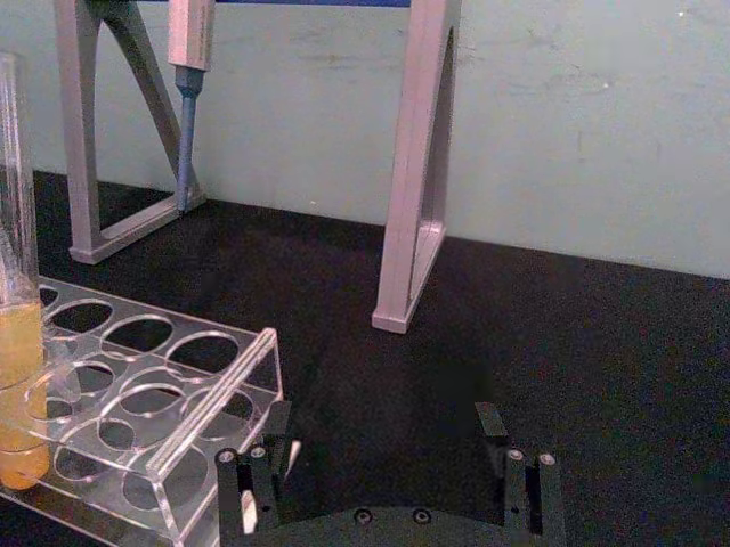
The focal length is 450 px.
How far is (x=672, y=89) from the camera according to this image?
34.9 cm

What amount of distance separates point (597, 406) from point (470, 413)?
77 mm

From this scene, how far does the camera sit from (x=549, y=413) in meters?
0.259

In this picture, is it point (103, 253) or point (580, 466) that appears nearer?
point (580, 466)

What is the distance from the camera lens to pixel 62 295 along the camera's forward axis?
0.223 meters

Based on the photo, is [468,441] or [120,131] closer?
[468,441]

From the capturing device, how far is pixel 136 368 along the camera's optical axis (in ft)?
0.606

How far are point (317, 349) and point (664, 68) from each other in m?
0.339

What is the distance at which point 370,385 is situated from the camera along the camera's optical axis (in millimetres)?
274

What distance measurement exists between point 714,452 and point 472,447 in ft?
0.427

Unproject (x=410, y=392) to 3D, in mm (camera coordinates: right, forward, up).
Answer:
(29, 271, -72)

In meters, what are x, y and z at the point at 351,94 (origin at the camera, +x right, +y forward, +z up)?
(-0.010, 0.427, 0.172)

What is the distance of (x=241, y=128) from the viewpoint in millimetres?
479

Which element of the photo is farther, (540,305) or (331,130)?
(331,130)

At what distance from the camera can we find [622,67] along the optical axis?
35.2 cm

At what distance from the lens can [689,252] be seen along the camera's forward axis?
0.401 meters

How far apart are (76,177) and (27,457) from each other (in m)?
0.262
